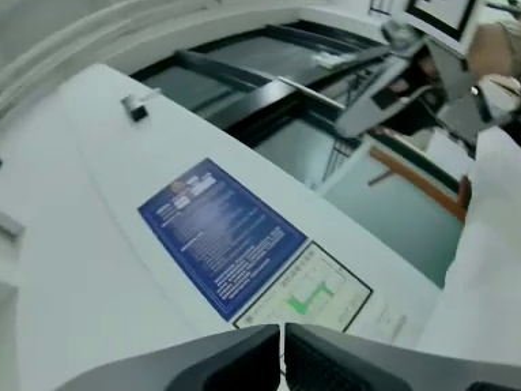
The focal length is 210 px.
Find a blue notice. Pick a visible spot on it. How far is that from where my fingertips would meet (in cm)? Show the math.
Where the fingertips would meet: pixel (295, 319), depth ~ 11.0 cm
Blue notice: pixel (230, 243), depth ~ 54.6 cm
Ahead = object depth - fingertip depth = 54.6 - 11.0 = 43.6 cm
Right of the fingertips ~ -14.4 cm
Down from the fingertips ~ -0.3 cm
Total distance = sqrt(ahead**2 + right**2 + down**2) = sqrt(43.6**2 + (-14.4)**2 + (-0.3)**2) = 45.9 cm
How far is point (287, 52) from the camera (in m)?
2.408
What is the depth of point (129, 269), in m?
0.502
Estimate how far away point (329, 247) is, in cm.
55.5
